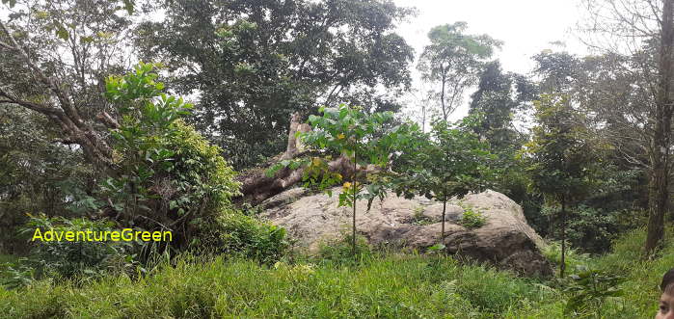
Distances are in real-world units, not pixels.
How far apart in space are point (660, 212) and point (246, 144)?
9.30 m

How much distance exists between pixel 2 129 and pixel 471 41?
17.6 meters

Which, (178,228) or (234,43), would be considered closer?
(178,228)

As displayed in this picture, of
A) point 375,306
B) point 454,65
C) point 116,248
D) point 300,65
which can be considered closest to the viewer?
point 375,306

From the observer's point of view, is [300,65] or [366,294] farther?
[300,65]

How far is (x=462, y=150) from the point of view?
511cm

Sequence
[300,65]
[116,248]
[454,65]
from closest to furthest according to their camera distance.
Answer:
[116,248], [300,65], [454,65]

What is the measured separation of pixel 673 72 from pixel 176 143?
7252mm

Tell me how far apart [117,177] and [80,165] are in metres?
4.37

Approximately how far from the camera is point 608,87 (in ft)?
22.0

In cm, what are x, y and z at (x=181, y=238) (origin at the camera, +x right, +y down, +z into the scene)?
(-211, 108, 555)

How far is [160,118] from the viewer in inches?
171

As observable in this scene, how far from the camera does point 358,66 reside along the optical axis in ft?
46.1

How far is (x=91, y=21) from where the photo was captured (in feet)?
29.5

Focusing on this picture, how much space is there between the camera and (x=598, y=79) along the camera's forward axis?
6.85 metres

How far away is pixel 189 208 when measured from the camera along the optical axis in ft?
17.4

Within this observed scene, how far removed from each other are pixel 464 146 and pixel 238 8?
35.0ft

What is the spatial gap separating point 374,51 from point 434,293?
11.9 metres

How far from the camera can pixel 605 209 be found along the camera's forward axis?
1201cm

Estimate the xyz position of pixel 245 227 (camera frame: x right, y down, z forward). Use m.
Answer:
(-1.28, 0.96, 5.70)

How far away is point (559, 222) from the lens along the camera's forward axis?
12.6 m

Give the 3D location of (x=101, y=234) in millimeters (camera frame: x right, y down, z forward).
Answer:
(-2363, 755, 4090)

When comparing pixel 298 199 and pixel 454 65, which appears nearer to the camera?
pixel 298 199
